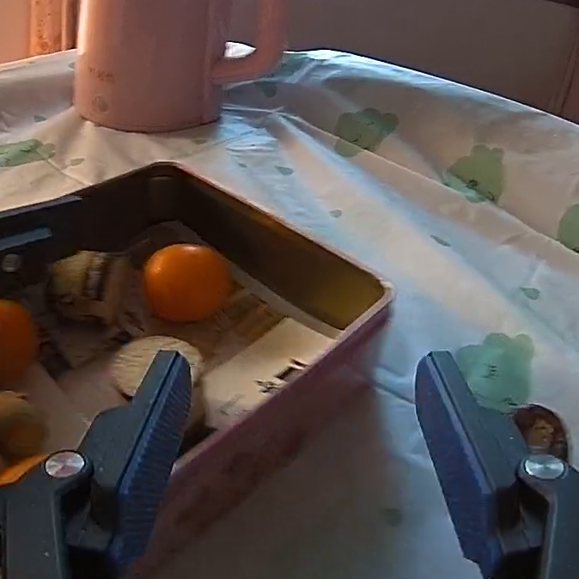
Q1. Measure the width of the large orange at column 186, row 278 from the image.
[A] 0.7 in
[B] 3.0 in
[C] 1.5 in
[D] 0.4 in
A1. C

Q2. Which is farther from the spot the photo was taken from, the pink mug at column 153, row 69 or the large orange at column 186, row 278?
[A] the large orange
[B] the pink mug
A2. B

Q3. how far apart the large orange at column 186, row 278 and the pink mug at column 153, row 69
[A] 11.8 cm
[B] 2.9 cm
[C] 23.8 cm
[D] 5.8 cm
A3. C

